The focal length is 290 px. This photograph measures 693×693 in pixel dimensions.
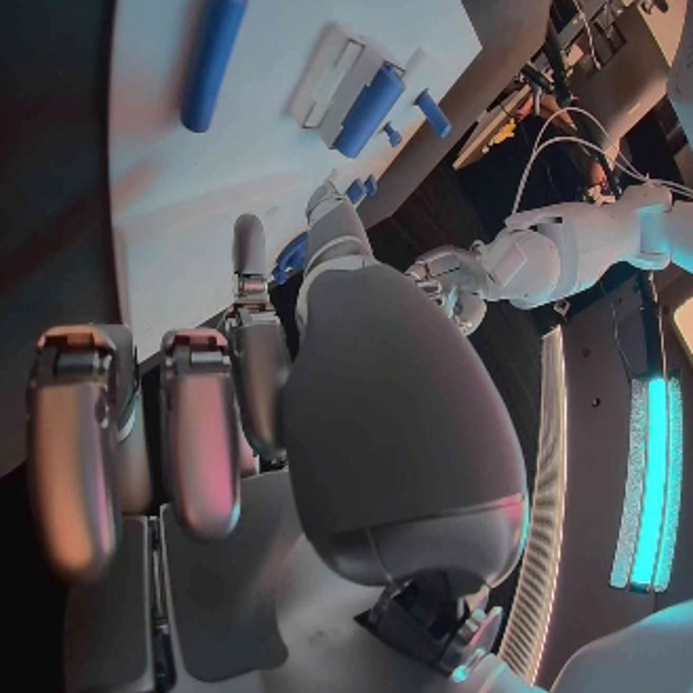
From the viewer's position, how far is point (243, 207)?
19.8 centimetres

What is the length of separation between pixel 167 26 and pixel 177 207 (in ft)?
0.31

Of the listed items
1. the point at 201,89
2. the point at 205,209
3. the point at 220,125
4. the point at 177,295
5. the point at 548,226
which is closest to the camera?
the point at 201,89

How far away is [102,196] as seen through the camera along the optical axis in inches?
3.61

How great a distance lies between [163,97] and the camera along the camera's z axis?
79 mm

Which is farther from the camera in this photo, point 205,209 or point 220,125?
point 205,209

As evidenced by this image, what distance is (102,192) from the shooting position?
90 millimetres

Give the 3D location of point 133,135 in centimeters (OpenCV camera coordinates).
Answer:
(-8.7, -6.9, 8.2)

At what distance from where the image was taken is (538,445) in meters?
2.13

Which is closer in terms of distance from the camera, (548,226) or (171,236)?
(171,236)

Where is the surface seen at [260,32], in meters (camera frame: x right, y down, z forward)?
(-0.034, -0.108, 0.087)

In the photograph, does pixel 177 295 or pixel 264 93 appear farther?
pixel 177 295

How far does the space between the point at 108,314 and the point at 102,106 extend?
14.0cm

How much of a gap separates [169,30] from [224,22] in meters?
0.02

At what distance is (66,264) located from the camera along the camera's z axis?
3.85 inches

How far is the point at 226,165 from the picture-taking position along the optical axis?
14.4cm

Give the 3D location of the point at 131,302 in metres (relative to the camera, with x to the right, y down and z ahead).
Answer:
(-0.162, -0.023, 0.174)

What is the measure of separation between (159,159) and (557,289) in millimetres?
439

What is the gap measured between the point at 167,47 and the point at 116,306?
0.16 meters

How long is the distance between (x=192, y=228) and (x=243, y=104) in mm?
84

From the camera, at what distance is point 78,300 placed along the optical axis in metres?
0.12

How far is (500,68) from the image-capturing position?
376 millimetres

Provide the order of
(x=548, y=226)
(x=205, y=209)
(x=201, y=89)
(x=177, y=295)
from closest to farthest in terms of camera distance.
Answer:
(x=201, y=89) < (x=205, y=209) < (x=177, y=295) < (x=548, y=226)
